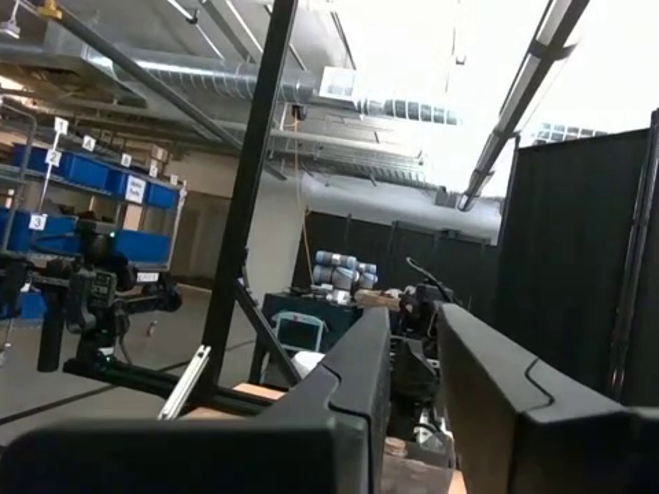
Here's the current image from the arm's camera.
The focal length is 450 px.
- The spot at pixel (x=92, y=361) vs the spot at pixel (x=125, y=96), which is nearer the lens?
[a] the spot at pixel (x=92, y=361) [b] the spot at pixel (x=125, y=96)
- a
- What is the distance between the spot at pixel (x=92, y=361) and the spot at pixel (x=120, y=39), measured point to point?
[a] 2.1 metres [b] 3.7 metres
- b
- Determine the distance from the spot at pixel (x=393, y=443) to the spot at pixel (x=429, y=65).
[a] 0.7 metres [b] 6.6 metres [c] 1.5 metres [d] 3.1 metres
- d
- Can you measure the spot at pixel (x=342, y=353) to the spot at pixel (x=125, y=96)?
[a] 2.3 metres [b] 4.9 metres [c] 1.6 metres [d] 3.4 metres
- b
- At what distance from the camera does the spot at pixel (x=429, y=65) appear?
[a] 3.2 metres [b] 5.9 metres
- a
- I need to know which of the spot at pixel (x=419, y=40) and the spot at pixel (x=393, y=443) is farther from the camera.
[a] the spot at pixel (x=419, y=40) [b] the spot at pixel (x=393, y=443)
- a
- What's the camera's distance to the spot at pixel (x=120, y=39)?
[a] 11.4 metres [b] 6.6 metres [c] 3.8 metres [d] 19.8 metres
- c
